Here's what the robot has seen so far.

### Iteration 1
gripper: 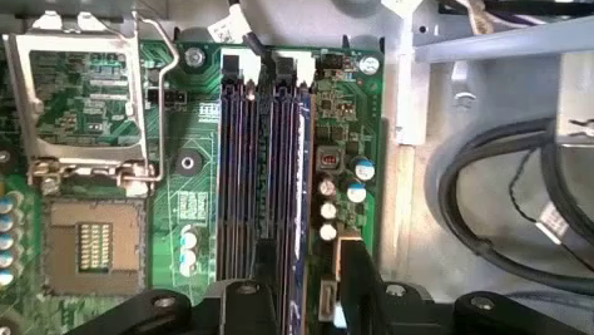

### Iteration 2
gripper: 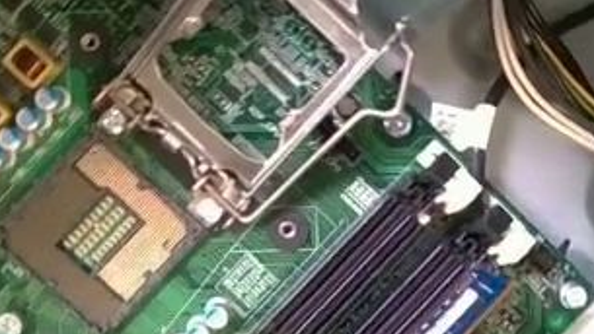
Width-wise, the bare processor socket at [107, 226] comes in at 0.041 metres.
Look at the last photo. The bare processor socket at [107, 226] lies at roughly 0.215 metres from the camera.
